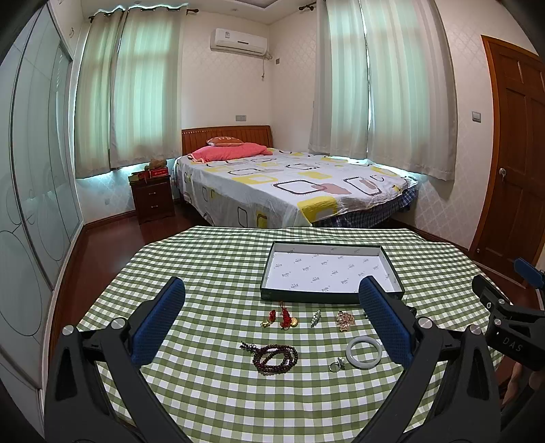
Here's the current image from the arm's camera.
Point (332,162) sits 195.3 cm from the camera.
Checking point (234,266) against point (309,180), the farther from the camera turns out to be point (309,180).
With point (339,380) set to zero depth, point (344,167) sits at 143.6 cm.
Depth-wise, of point (264,252) and point (314,87), the nearer is point (264,252).
